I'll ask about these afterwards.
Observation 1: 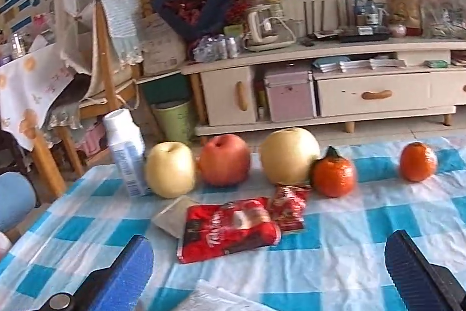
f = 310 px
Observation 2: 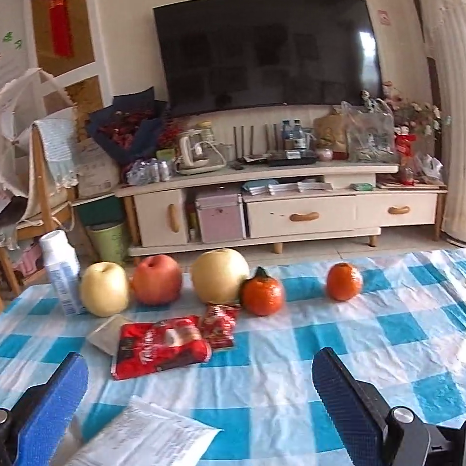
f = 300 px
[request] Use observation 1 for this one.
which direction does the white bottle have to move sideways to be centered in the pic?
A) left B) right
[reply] B
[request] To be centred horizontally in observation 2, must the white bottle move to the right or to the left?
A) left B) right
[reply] B
